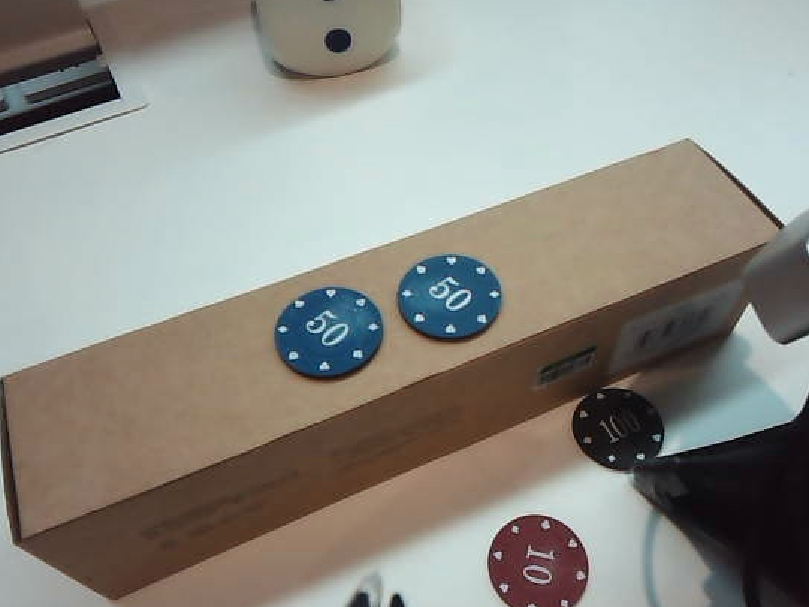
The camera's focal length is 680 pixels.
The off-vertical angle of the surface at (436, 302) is 89°.
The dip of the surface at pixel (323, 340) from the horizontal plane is 1°.
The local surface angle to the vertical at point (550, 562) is 89°.
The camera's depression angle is 54°.
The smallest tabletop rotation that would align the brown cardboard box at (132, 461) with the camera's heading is 72°.
